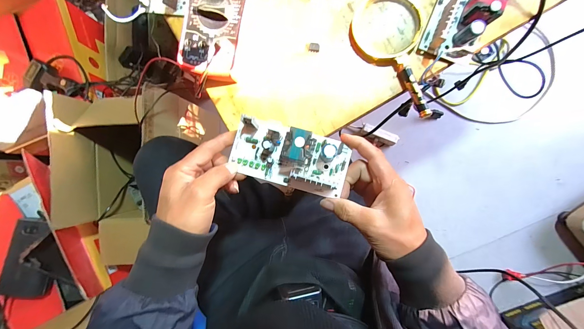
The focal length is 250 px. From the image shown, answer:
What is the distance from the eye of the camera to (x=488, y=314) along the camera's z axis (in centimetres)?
25.8

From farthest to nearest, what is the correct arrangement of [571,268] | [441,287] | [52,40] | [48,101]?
[571,268]
[52,40]
[48,101]
[441,287]

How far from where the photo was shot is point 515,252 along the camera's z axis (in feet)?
2.587

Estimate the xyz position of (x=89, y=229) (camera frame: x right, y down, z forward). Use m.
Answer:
(-0.559, 0.180, 0.681)

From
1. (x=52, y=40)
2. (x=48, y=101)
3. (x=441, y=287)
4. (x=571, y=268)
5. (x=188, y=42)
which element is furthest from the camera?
(x=571, y=268)

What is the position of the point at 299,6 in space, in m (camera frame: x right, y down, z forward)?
(0.010, -0.220, 0.344)

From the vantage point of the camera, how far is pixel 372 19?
330 millimetres

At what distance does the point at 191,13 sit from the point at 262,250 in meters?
0.398

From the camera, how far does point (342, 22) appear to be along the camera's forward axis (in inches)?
13.28

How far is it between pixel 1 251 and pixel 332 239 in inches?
35.87

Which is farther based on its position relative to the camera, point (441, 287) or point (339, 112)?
point (339, 112)

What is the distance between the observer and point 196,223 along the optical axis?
0.259m

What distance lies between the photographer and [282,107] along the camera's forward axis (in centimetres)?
34.1

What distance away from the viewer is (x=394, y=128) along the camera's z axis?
85.4cm

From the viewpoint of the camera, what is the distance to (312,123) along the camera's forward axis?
0.338 metres

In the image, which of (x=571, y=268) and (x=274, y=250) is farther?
(x=571, y=268)

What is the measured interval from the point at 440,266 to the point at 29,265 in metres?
0.876

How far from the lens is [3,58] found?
27.91 inches

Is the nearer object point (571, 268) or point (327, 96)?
point (327, 96)

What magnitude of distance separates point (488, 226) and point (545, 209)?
174 mm

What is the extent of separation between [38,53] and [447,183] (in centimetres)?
132.2

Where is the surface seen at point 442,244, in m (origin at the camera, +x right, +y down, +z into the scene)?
(0.507, 0.269, 0.834)

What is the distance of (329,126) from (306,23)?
0.481 ft
